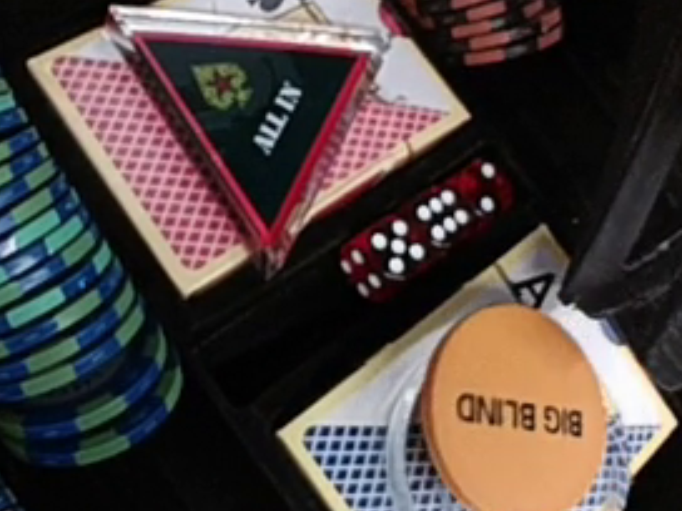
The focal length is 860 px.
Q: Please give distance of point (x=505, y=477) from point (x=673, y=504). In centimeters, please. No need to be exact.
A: Just about 5 cm.
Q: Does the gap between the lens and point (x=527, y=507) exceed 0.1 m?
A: yes
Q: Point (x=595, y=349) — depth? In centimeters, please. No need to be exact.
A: Around 21 cm.
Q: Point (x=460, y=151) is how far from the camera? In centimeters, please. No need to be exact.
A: The camera is 22 cm from point (x=460, y=151).
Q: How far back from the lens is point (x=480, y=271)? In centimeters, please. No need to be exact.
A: Its depth is about 21 cm.
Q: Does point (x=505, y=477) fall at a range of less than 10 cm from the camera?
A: no
